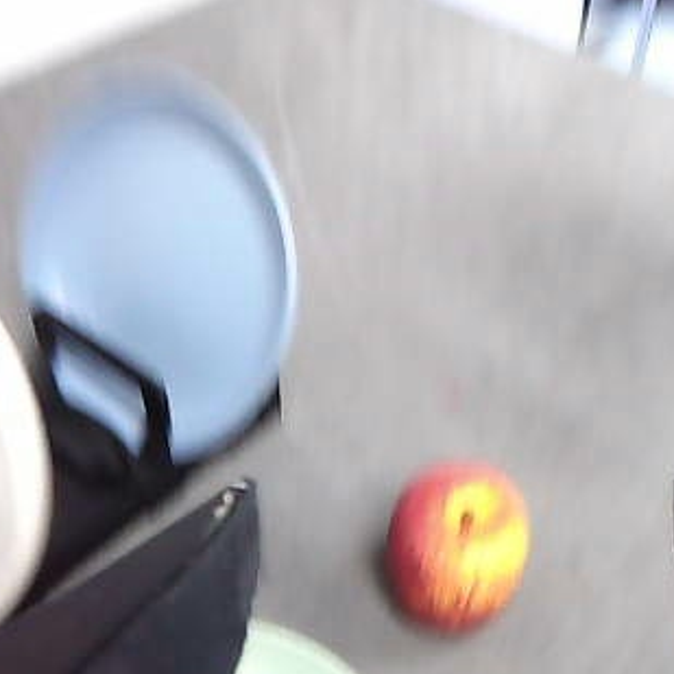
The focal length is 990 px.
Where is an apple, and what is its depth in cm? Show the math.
Location: (461, 531)
Endpoints: (458, 463), (458, 629)
Size in pixels = 629 − 463 = 166 px
True size ≈ 8.2 cm
Distance = focal length × true size ÷ size in pixels = 990 × 8.2 ÷ 166 = 48.9 cm
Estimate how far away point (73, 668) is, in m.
0.08
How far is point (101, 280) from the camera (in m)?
0.56
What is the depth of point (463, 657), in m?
0.50
